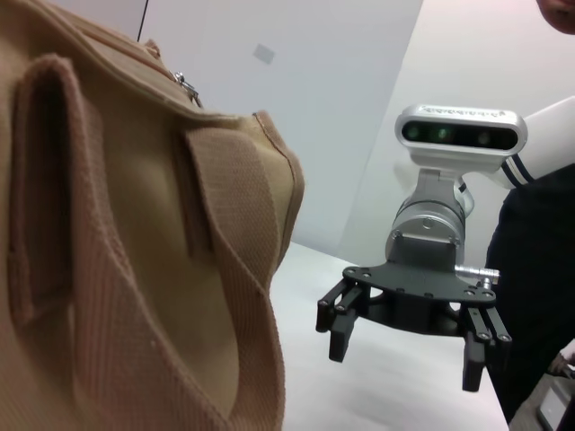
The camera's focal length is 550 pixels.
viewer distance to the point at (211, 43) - 0.879 meters
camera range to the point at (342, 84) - 0.897 meters
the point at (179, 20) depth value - 0.870 meters
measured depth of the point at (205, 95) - 0.898 meters
